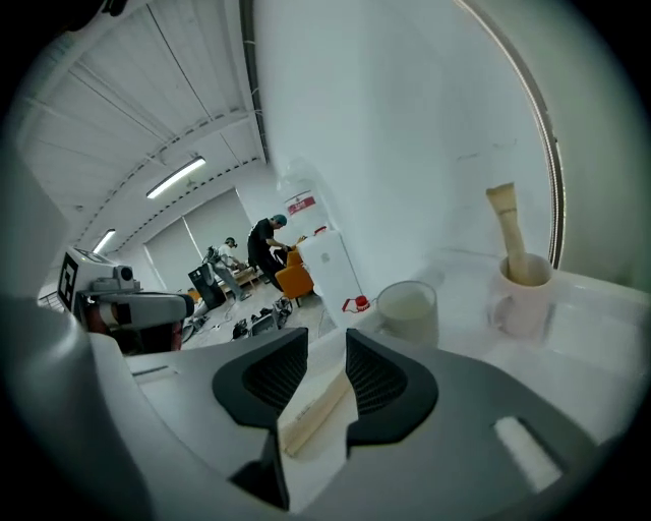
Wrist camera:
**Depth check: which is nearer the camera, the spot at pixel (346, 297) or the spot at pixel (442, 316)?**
the spot at pixel (442, 316)

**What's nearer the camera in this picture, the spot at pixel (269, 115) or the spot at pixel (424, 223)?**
the spot at pixel (424, 223)

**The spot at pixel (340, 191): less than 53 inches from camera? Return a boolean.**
true

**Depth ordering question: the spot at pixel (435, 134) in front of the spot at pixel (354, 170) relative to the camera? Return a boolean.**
true

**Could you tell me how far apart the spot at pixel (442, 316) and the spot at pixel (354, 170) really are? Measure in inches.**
about 21.4 inches

